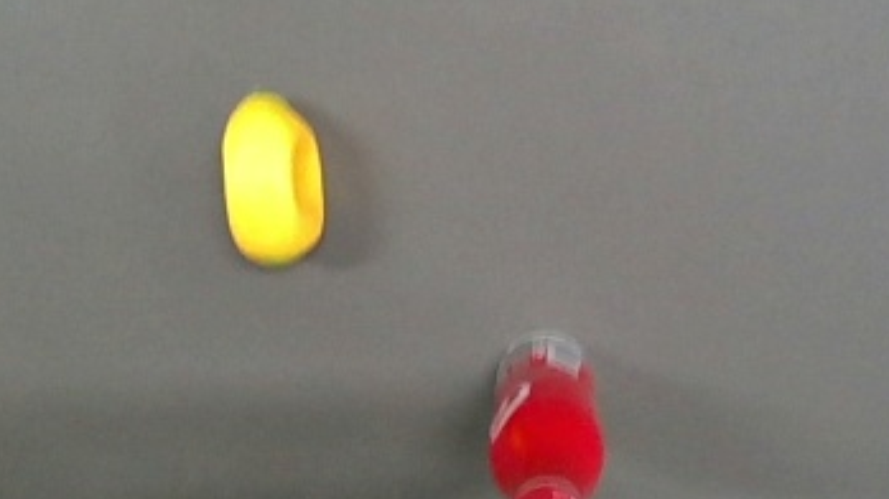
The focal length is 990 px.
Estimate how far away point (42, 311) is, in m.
0.548
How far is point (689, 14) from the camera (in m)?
0.512
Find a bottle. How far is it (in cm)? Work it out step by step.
Position in the image: (543, 431)
Edges: (490, 459), (603, 441)
Apparent size = √((603 - 490)² + (459 - 441)²) = 114 px
Physical size ≈ 4.9 cm
Depth = focal length · physical size / apparent size = 990 · 4.9 / 114 = 42.6 cm
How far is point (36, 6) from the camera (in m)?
0.519
